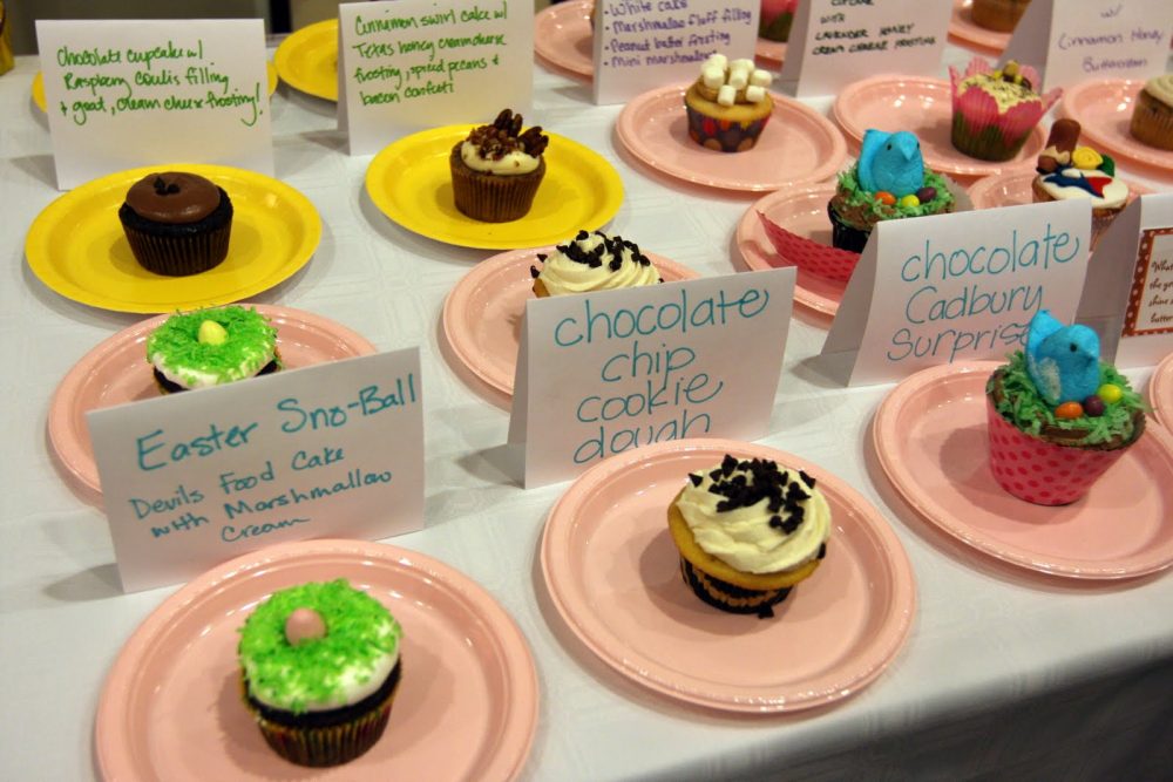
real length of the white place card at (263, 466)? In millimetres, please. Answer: I'd say 146 millimetres.
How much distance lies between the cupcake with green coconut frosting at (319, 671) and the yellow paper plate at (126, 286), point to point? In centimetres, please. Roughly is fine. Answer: Best guess: 33 centimetres.
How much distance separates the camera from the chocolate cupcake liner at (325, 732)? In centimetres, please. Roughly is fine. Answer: The camera is 67 centimetres from the chocolate cupcake liner at (325, 732).
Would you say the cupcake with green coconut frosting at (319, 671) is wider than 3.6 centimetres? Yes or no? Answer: yes
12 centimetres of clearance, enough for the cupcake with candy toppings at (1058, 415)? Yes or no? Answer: yes
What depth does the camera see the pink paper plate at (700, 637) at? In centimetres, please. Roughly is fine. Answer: Approximately 75 centimetres.
